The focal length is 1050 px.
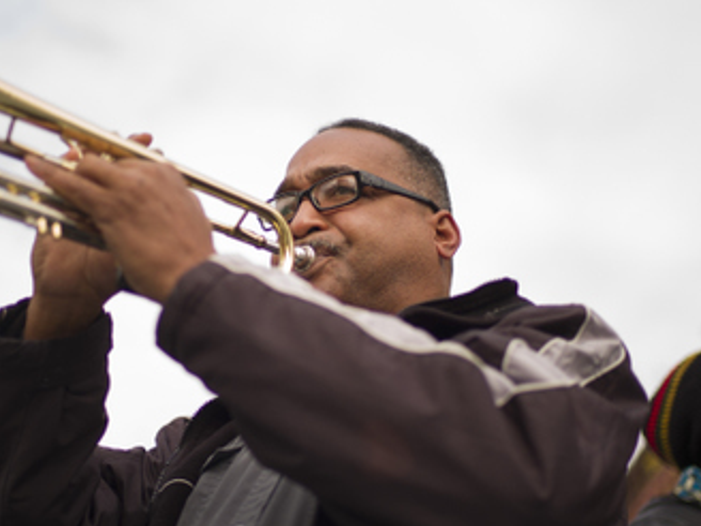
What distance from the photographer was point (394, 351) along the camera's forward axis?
180 centimetres

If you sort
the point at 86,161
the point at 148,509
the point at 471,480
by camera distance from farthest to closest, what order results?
1. the point at 148,509
2. the point at 86,161
3. the point at 471,480

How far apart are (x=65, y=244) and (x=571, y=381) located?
113 cm

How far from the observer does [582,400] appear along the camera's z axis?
193 centimetres

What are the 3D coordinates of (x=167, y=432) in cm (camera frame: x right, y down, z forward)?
(-54, 51, 310)

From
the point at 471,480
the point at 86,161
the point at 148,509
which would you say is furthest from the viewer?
the point at 148,509

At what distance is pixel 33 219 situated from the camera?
2.17 metres

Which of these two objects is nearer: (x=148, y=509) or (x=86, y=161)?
(x=86, y=161)

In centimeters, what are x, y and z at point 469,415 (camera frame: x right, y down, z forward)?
(19, 25, 176)

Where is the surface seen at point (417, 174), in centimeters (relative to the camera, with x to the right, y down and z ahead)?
(21, -27, 328)

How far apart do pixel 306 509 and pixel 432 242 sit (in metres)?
1.24

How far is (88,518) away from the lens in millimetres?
2486

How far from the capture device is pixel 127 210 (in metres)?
1.96

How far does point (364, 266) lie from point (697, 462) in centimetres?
210

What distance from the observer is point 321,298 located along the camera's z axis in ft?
6.15

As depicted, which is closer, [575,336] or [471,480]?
[471,480]

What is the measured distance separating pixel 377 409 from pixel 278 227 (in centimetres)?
117

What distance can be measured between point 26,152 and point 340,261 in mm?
964

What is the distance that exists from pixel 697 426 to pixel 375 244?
200cm

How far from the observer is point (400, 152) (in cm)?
330

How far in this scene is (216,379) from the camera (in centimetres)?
173

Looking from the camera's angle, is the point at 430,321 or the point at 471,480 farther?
the point at 430,321

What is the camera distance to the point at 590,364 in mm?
2136
